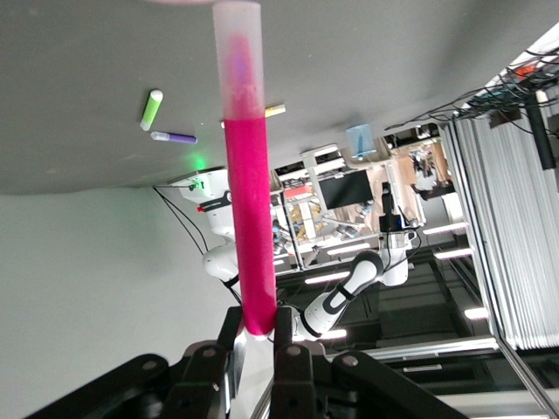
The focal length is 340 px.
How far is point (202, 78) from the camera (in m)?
0.452
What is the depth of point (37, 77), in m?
0.340
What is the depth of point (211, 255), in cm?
112.8
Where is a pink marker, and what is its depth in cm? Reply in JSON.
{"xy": [238, 25], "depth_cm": 9.7}
